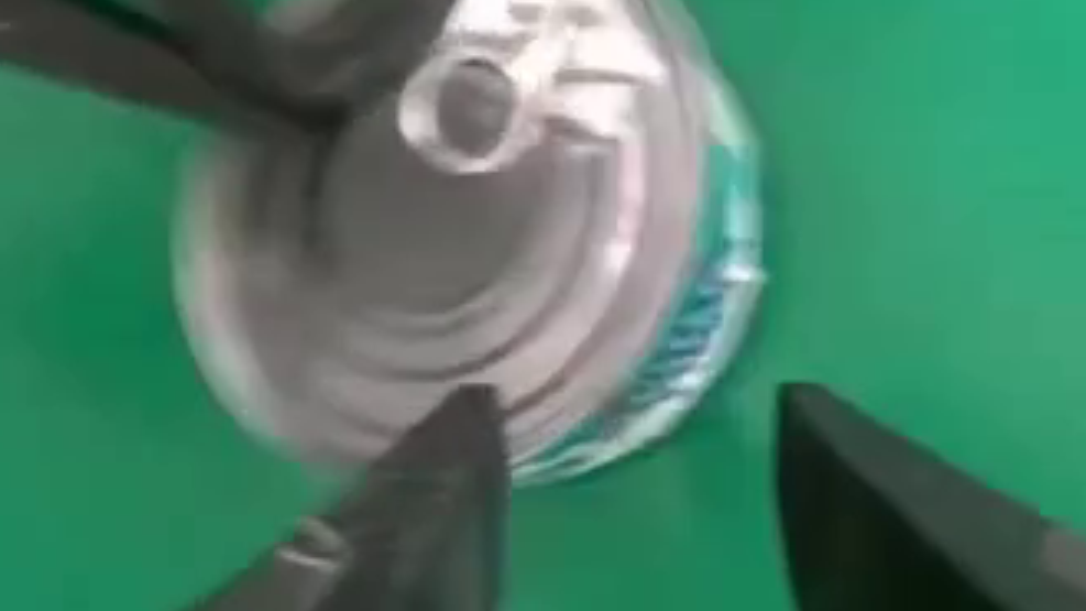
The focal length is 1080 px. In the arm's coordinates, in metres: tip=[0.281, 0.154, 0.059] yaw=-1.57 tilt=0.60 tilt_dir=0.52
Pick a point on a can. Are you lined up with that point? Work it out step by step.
Can: at (467, 183)
Going straight down, the gripper lands at: (762, 438)
Offset right in the picture ~ -0.037 m
Offset up in the picture ~ 0.037 m
Picture right, in the arm's axes = (cos(yaw), sin(yaw)) = (cos(-1.57), sin(-1.57)) = (0.001, -1.000)
Picture up, in the arm's axes = (-sin(yaw), cos(yaw)) = (1.000, 0.001)
Move = offset right * picture right + offset up * picture up = -0.037 * (0.001, -1.000) + 0.037 * (1.000, 0.001) = (0.037, 0.037) m
New position = tip + move = (0.281, 0.154) + (0.037, 0.037) = (0.318, 0.191) m
Distance to move = sqrt(0.037**2 + 0.037**2) = 0.052 m
Lined up (within 0.02 m)? 0.052 >= 0.02, so no
